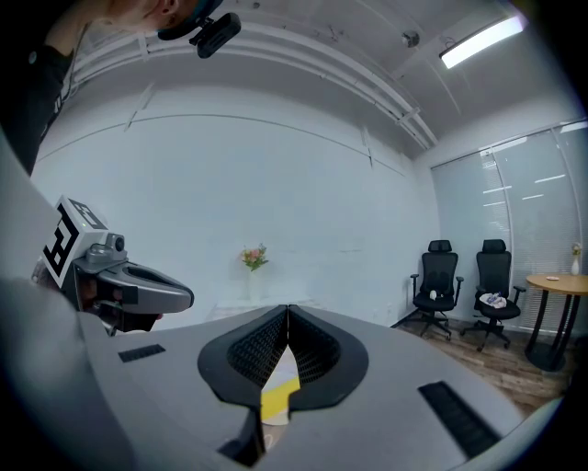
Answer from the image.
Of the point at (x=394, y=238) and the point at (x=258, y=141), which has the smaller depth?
The point at (x=258, y=141).
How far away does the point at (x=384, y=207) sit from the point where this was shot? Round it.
1.4 m.
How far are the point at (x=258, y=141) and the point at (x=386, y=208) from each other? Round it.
1.5 m.
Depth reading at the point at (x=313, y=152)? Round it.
1.1 m.
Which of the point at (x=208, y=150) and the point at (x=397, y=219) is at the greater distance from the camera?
The point at (x=397, y=219).
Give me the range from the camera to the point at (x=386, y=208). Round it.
1.4 m.
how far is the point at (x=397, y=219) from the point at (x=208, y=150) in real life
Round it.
2.0 m.
